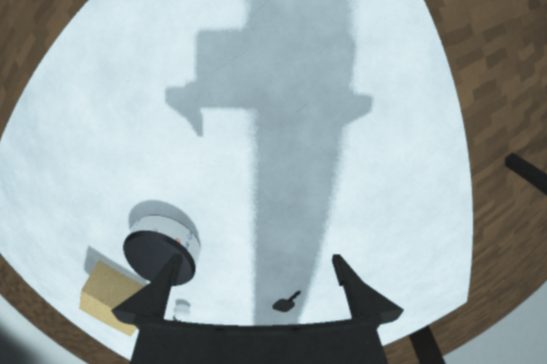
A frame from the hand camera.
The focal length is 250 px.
Give the along-axis distance from the fingertip plane to the bulb. (in m) Format: JSON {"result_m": 0.071}
pointing at the bulb: required horizontal and vertical move
(in m) Format: JSON Positive means right and down. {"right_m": -0.115, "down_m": 0.193}
Which ways, and how much each, should the gripper shift so its fingertips land on the box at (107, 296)? (in m) Format: JSON Use signs: + is right and down and forward. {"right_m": -0.203, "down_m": 0.136, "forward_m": 0.047}
Is the can inside 0.06 m of the manipulator's finger tips? Format: JSON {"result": false}
